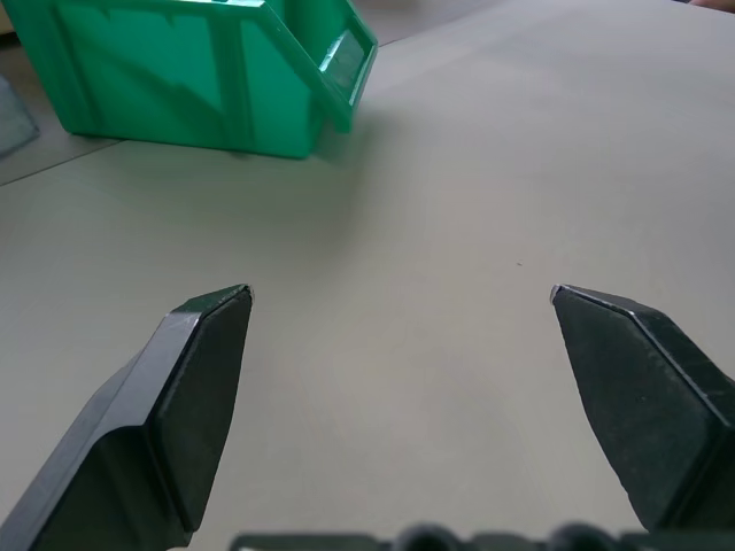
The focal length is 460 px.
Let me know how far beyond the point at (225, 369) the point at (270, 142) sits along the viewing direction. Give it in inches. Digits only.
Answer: 5.9
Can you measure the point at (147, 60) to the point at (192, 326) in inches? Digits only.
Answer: 7.7
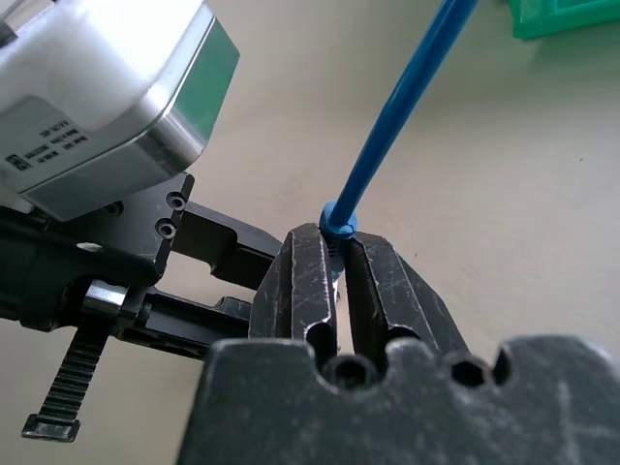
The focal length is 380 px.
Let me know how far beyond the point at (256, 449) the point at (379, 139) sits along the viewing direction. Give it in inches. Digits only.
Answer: 1.4
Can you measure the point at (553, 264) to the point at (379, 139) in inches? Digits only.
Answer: 4.0
